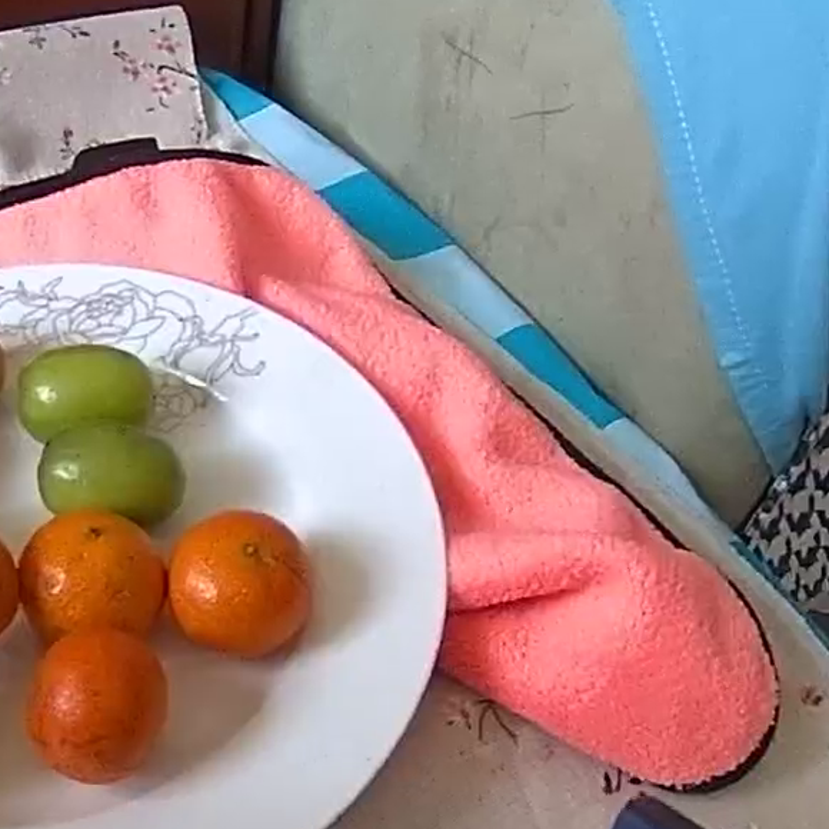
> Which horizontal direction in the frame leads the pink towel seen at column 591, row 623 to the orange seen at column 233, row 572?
left
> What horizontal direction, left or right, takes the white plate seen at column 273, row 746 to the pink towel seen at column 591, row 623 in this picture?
right
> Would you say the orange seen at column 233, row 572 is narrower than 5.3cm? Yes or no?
yes
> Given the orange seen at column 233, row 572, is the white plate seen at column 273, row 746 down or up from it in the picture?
down
